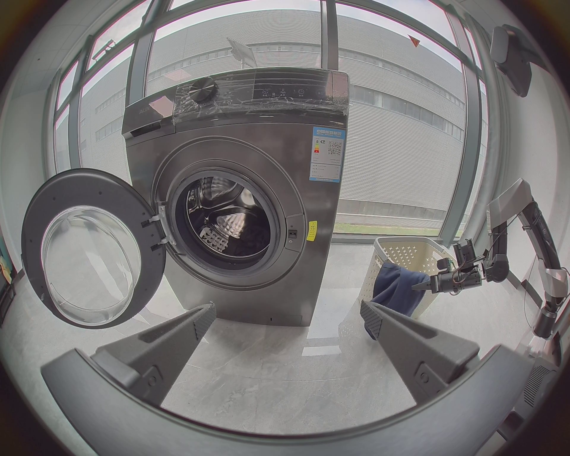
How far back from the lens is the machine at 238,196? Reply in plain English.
Approximately 24.5 inches.
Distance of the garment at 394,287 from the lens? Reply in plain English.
16.3 inches from the camera.
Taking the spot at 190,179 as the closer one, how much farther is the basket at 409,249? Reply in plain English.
Roughly 12.3 inches farther from the camera.
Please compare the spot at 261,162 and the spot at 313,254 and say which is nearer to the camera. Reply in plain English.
The spot at 261,162 is closest.
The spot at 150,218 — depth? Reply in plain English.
Approximately 13.5 inches.
